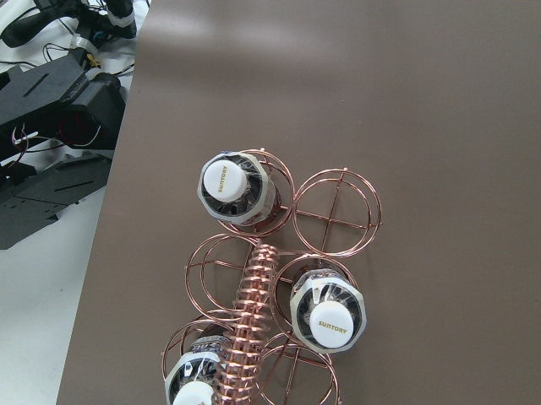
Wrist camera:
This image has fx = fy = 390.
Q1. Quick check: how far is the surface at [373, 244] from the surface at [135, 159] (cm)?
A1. 32.8 cm

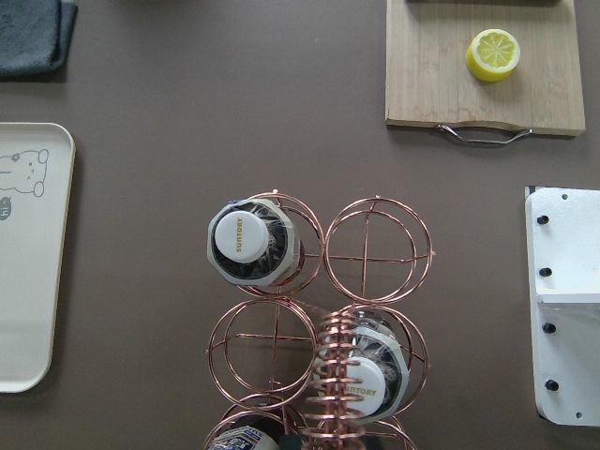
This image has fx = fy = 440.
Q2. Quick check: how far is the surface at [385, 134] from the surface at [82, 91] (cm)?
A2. 37.9 cm

